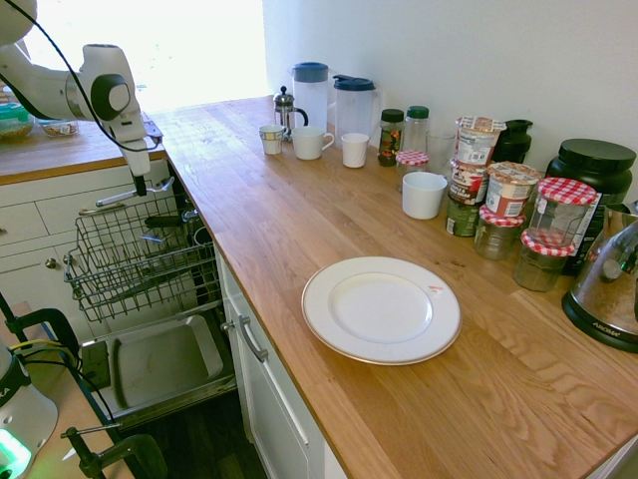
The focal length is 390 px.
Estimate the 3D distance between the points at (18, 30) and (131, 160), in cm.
31.9
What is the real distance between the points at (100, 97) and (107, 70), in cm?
7.1
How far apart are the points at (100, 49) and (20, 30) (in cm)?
22.0
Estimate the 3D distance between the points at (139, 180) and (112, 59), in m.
0.285
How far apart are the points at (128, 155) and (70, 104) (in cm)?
14.2
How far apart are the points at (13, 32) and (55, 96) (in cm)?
18.3
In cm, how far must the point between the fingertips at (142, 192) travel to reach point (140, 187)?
2.6
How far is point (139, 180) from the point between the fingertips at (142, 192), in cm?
4.6
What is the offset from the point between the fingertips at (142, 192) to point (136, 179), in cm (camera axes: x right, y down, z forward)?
0.5, -2.7, -4.4
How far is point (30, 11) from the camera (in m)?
0.546
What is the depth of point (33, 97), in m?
0.722
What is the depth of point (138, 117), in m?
0.861
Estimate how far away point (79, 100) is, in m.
0.721
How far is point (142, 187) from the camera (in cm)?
97.6
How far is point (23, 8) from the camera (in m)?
0.535
